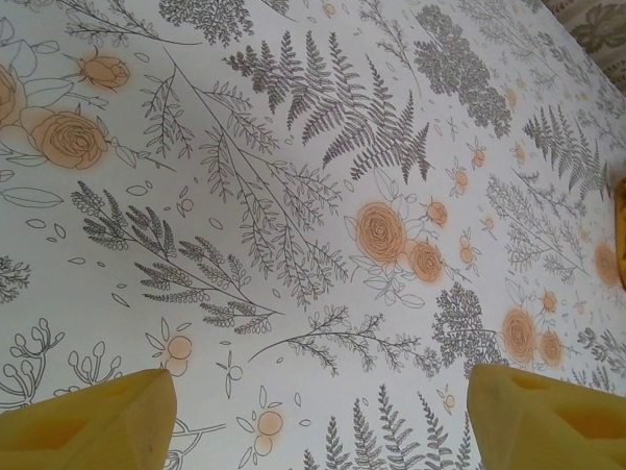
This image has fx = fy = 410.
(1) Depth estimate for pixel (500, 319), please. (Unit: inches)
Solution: about 11.8in
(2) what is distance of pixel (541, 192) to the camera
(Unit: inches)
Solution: about 14.5in
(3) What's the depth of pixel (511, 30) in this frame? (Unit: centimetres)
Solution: about 40.9cm
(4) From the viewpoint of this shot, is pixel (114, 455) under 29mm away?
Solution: no
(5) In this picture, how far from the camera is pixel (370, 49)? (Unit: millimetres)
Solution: about 292mm
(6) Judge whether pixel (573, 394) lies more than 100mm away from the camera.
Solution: no
